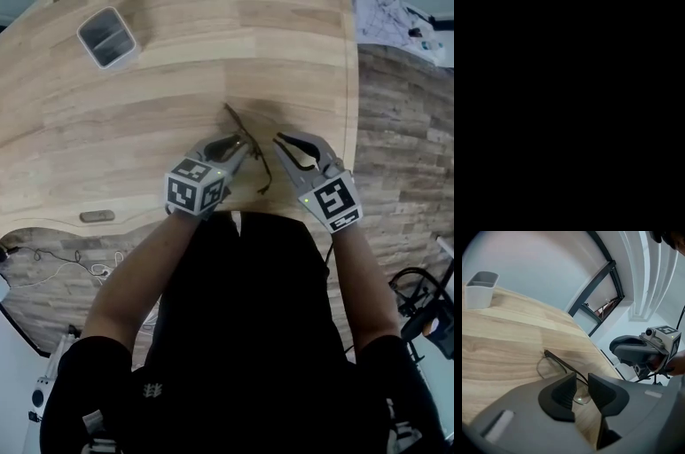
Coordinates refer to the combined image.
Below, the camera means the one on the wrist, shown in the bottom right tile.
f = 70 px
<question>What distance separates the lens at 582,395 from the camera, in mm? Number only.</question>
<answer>112</answer>
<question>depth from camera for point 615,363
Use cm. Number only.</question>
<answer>203.2</answer>
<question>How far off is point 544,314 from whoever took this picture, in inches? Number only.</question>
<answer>11.5</answer>
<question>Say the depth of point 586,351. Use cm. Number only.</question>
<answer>26.8</answer>
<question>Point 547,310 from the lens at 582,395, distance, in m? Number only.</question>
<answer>0.409</answer>
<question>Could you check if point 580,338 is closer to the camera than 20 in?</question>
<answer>Yes</answer>
